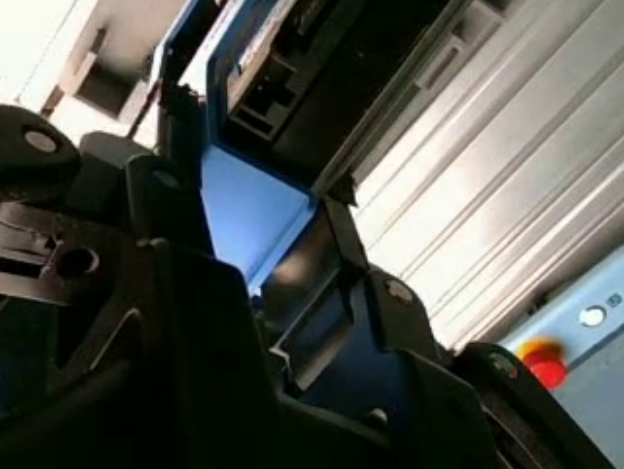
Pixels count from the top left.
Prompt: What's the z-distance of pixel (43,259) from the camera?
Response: approx. 105 mm

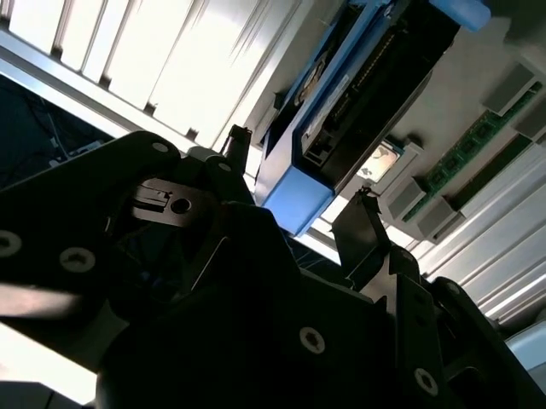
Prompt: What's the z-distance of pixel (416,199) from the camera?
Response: approx. 278 mm

